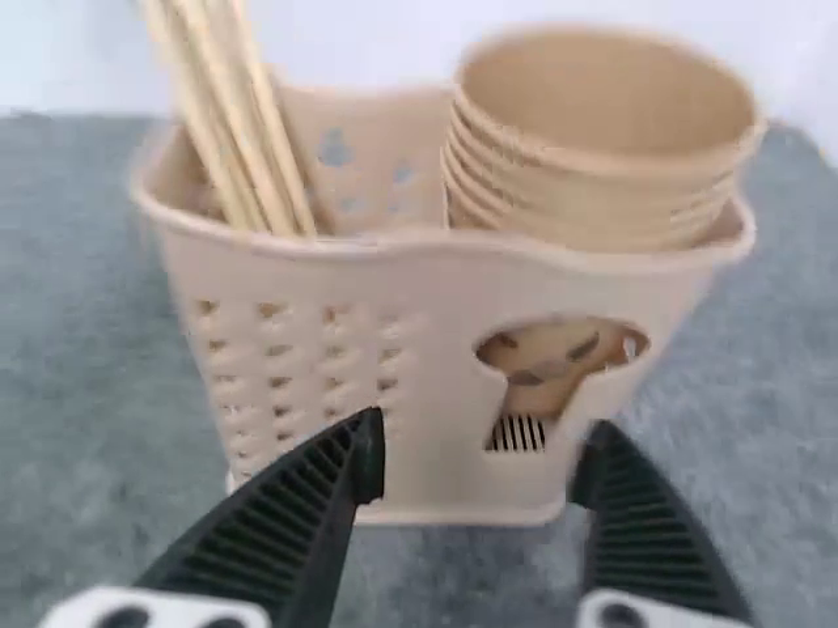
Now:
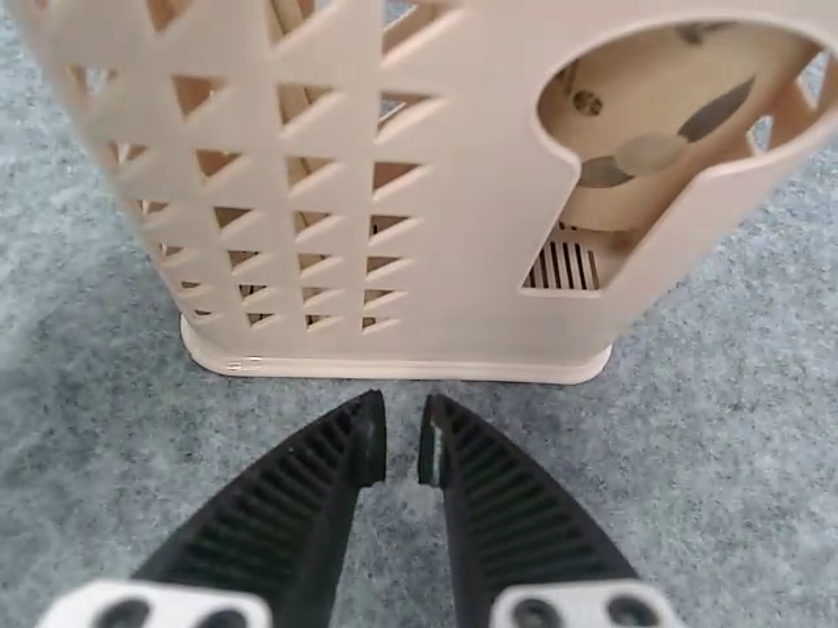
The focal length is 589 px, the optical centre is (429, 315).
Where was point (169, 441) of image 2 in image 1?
hidden
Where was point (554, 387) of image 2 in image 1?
[518, 531]
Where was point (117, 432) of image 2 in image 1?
hidden
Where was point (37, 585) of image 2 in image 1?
out of view
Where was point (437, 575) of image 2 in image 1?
out of view
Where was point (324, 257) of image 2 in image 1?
hidden
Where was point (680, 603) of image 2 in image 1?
out of view
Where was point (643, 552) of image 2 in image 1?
out of view
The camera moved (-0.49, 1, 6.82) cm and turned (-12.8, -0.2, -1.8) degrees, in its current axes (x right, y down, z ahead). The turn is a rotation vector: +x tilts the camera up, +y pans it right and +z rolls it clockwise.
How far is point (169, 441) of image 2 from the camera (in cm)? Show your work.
In image 1: hidden, so can't triangulate
Depth by eye ≈ 17.5 cm
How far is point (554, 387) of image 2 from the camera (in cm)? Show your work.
In image 1: (518, 531)
Lens distortion: small
Without the rotation = (518, 531) rotated by (12.8, 0.2, 1.8) degrees = (511, 393)
Shift in x = 511 - 554 = -43 px
Pixels from centre = 511 - 429 = 82 px
Depth = (focal length · move right - pixels from centre · move ahead) / shift = (589 · (-0.49) - 82 · 6.82) / (-43) = (-288.61 - 559.24) / (-43) = -847.85 / (-43) = 19.7 cm
